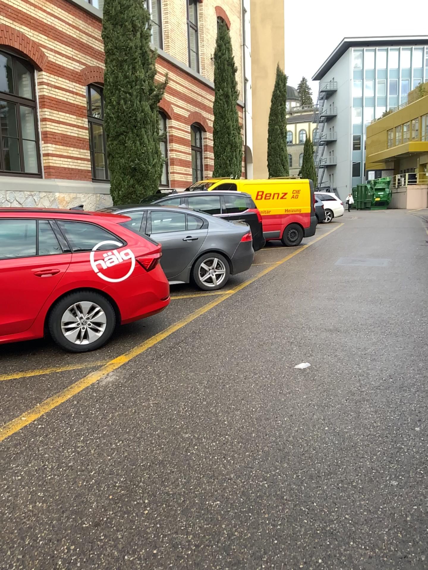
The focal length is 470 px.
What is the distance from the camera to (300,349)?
464 cm

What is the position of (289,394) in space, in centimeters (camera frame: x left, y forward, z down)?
(-60, 370, 90)

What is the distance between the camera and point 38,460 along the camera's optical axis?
281 centimetres

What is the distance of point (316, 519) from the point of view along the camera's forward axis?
7.51ft

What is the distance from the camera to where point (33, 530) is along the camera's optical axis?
225 cm

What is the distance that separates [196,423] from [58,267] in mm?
2198

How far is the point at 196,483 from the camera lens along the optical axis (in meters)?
2.59

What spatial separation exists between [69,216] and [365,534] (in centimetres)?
389

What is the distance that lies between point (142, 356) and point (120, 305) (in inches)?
24.9

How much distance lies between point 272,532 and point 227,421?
112 centimetres

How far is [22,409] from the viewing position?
348 centimetres

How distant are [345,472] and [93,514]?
1.37 meters

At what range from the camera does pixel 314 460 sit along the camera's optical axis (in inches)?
109

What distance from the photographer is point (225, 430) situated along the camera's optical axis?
3.17m

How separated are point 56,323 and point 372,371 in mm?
2962

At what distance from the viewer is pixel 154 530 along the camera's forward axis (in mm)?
2234

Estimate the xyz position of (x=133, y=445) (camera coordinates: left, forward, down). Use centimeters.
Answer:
(50, 299, 105)

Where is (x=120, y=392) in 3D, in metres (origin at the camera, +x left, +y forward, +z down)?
(0.74, 3.79, 0.90)
